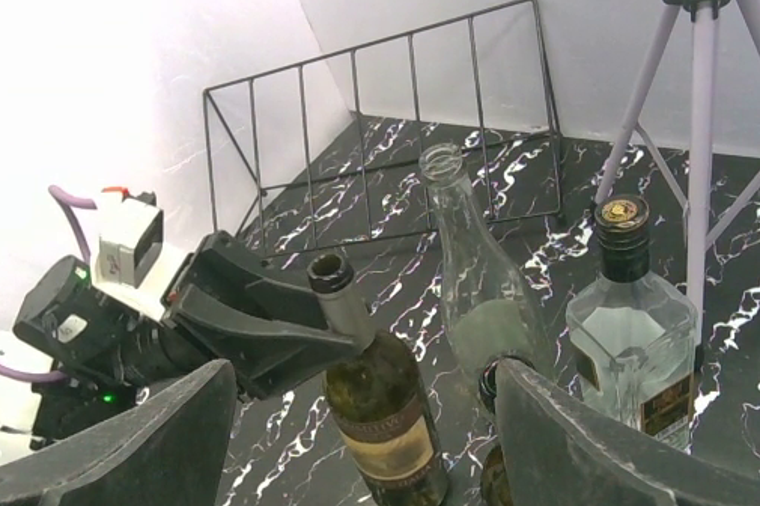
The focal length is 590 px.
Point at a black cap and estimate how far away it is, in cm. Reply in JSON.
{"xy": [330, 270], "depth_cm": 37.0}
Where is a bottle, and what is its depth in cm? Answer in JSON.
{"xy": [376, 398], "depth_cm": 41.2}
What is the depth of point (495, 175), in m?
0.844
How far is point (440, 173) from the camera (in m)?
0.391
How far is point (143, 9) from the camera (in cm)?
82.3
